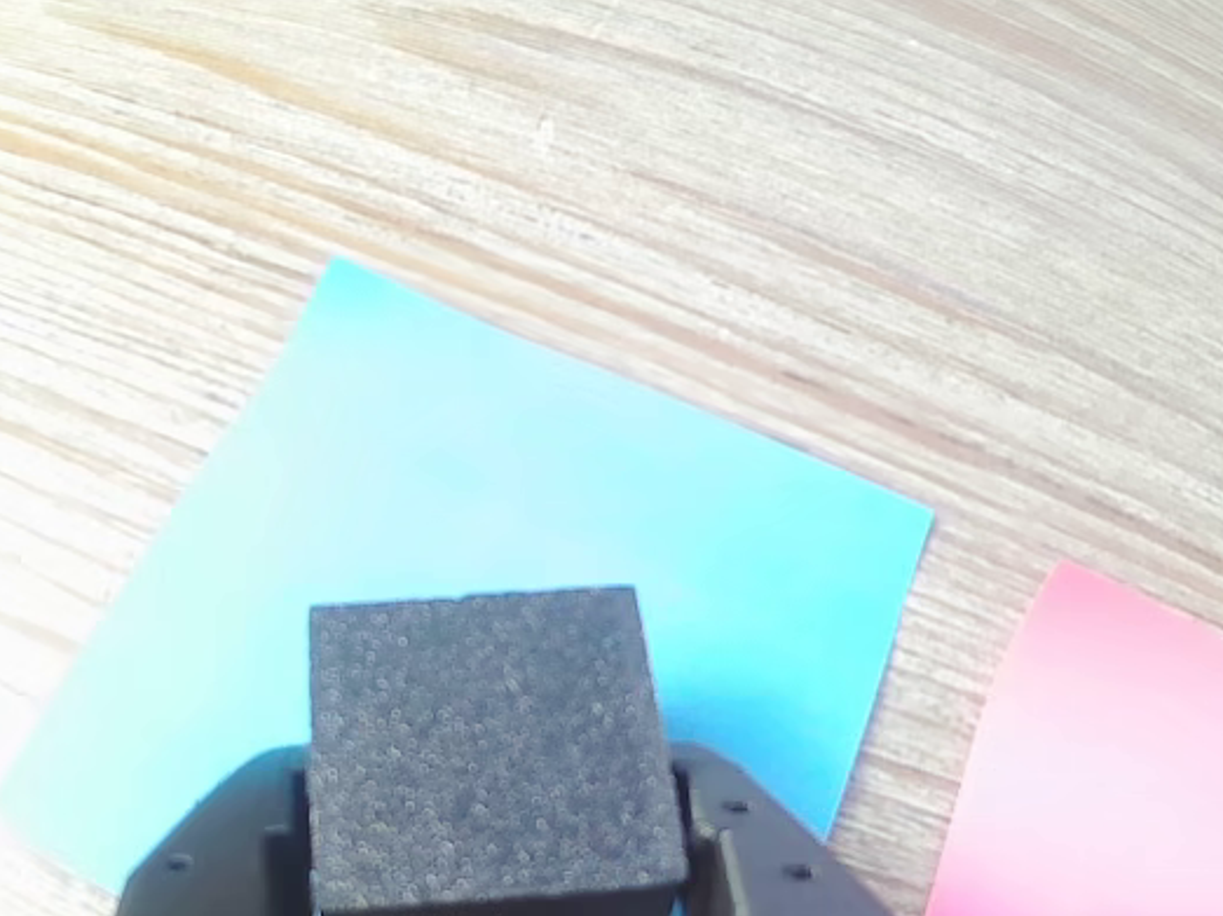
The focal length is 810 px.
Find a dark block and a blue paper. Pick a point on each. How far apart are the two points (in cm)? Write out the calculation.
Dark block: pixel (495, 818), depth ≈ 10.6 cm
Blue paper: pixel (418, 455), depth ≈ 15.9 cm
Gap in the image plane ≈ 5.5 cm
Depth gap = 15.9 - 10.6 = 5.3 cm
Total distance = sqrt(gap in the image plane^2 + depth gap^2) = sqrt(5.5^2 + 5.3^2) = 7.6 cm
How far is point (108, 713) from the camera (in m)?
0.139
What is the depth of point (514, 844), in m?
0.105
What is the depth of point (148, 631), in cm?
14.4
